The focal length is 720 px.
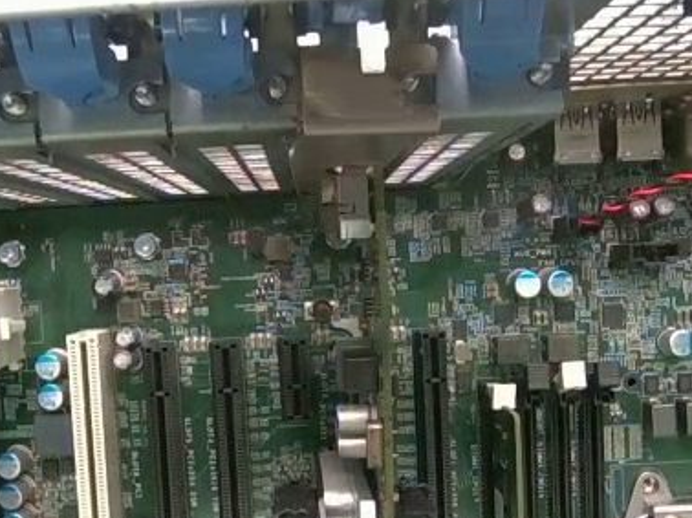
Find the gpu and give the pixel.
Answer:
[348, 511]

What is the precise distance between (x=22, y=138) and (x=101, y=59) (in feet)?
0.070

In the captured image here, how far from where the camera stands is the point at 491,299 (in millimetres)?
222

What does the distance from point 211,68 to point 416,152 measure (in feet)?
0.190

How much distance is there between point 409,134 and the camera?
119 mm

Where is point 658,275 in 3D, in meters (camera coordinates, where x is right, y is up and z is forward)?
(0.095, -0.005, 0.225)

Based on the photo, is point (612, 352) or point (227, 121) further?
point (612, 352)

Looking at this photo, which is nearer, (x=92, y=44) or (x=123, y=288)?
(x=92, y=44)

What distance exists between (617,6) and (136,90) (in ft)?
0.279

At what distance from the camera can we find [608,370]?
20.6 cm

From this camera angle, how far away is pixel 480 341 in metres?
0.222

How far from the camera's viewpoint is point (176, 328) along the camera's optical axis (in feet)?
0.714

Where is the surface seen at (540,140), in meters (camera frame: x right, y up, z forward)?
(0.057, 0.035, 0.217)

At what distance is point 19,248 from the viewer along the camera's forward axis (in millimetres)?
215

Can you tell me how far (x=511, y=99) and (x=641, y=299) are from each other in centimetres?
13.3

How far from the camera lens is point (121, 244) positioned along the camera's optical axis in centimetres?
21.7

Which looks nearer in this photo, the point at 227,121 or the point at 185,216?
the point at 227,121

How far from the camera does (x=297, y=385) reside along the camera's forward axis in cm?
20.8
